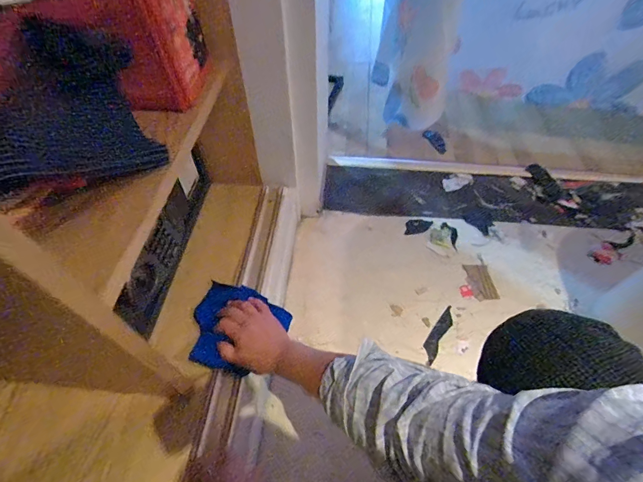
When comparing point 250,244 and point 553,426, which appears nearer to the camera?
point 553,426

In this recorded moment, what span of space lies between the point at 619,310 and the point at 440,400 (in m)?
0.64

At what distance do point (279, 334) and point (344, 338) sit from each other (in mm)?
212

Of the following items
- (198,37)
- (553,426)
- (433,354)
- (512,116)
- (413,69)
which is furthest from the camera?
(512,116)

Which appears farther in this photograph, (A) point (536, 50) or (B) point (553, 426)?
(A) point (536, 50)

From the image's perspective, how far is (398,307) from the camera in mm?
767

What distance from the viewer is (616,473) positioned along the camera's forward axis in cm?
15.9

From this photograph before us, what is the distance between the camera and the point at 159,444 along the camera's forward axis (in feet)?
1.62

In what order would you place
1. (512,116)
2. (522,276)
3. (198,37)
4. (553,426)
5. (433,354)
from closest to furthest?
(553,426) → (198,37) → (433,354) → (522,276) → (512,116)

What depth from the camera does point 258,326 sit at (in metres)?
0.55

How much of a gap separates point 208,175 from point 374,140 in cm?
56.9

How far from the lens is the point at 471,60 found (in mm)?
1251

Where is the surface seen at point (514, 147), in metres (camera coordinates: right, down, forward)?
(0.637, -0.307, 1.130)

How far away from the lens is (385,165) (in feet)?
3.31

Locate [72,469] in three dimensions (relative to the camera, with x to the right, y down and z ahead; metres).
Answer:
(-0.340, 0.313, 0.469)

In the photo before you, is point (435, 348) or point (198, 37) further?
point (435, 348)

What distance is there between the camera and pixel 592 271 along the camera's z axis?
82.9cm

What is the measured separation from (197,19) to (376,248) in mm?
591

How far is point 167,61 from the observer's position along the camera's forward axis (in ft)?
1.43

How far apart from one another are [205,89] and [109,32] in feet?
0.56

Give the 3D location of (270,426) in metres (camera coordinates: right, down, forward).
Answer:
(-0.091, 0.334, 0.616)

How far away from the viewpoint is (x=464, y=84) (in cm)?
102.8

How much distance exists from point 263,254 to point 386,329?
1.000ft
